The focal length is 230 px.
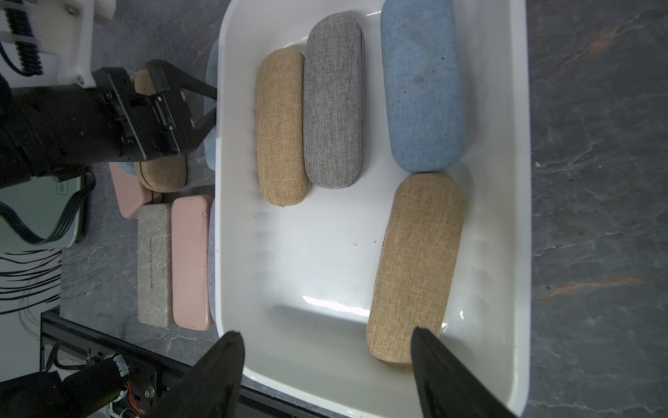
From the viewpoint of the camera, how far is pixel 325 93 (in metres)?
0.223

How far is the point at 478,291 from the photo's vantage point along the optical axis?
194 mm

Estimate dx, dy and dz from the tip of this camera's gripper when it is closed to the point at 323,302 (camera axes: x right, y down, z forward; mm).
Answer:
(-5, 48, 166)

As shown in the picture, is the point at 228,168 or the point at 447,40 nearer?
the point at 447,40

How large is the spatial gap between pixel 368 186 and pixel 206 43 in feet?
1.050

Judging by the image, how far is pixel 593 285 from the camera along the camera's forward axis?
17.9cm

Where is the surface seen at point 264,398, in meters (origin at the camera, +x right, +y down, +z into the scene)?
(-0.078, 0.222, 0.293)

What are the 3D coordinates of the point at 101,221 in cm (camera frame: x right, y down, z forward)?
(-42.9, 2.2, 44.4)

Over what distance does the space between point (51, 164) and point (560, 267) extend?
387 mm

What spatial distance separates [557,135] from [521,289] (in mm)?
133

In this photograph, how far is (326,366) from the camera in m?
0.214

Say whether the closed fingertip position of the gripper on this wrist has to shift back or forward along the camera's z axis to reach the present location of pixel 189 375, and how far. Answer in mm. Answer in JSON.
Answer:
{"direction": "back", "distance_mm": 25}

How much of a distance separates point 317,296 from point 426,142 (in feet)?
0.609

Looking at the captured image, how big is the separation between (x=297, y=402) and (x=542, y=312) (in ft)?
0.863

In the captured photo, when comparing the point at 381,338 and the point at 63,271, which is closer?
the point at 381,338

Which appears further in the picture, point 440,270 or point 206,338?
point 206,338

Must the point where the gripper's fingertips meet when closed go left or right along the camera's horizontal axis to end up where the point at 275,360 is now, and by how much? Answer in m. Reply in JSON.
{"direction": "left", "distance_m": 0.050}

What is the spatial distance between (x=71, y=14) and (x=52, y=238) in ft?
1.426

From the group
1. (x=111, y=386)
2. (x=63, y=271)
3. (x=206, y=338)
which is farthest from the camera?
(x=63, y=271)

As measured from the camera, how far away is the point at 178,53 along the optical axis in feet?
1.210

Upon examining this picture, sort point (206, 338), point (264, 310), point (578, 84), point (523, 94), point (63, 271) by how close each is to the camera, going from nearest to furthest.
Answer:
point (523, 94)
point (578, 84)
point (264, 310)
point (206, 338)
point (63, 271)

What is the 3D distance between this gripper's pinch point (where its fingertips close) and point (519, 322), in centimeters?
12.2

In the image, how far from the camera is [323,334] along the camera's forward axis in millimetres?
249

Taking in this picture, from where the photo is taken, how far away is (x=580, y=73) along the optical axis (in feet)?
0.605

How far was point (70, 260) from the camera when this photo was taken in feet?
1.598

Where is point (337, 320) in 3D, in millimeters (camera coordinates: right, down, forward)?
(11, 113, 253)

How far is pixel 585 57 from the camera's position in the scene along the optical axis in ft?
0.601
